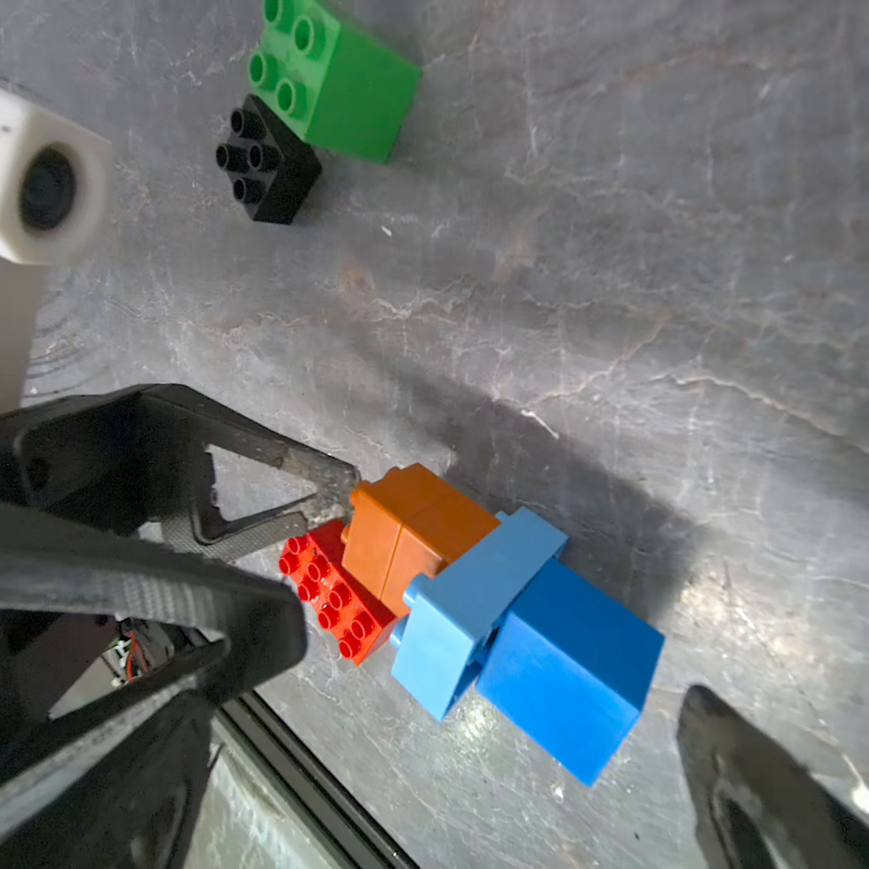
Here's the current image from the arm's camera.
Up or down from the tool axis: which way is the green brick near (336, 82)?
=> up
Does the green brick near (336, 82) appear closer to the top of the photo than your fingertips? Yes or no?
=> yes
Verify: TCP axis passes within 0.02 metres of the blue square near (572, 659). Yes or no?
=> no
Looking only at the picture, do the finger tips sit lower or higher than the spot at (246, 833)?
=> higher
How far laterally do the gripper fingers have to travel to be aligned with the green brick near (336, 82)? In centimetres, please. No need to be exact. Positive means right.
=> -3
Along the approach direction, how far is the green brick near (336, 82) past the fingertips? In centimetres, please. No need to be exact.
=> 11
